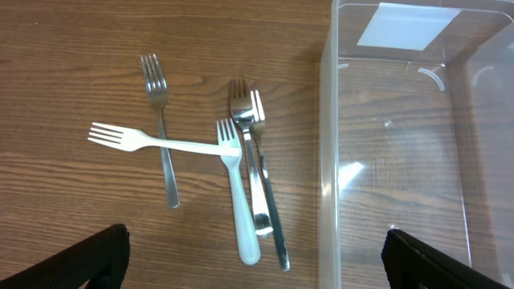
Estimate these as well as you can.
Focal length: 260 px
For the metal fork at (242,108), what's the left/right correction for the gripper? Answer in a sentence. The left/right displacement of the metal fork at (242,108) relative to the tool tip is 1.8 cm to the left.
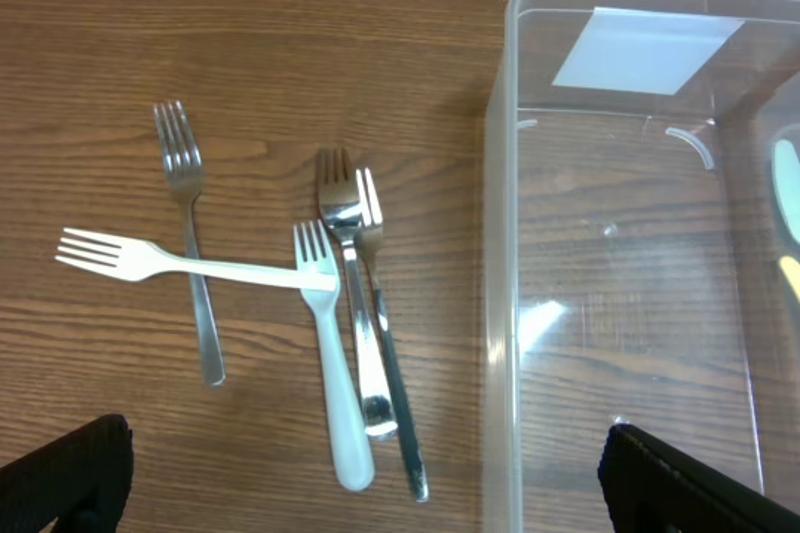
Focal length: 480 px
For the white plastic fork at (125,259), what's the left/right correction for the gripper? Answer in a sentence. The left/right displacement of the white plastic fork at (125,259) relative to the tool tip is 15.5 cm to the left.
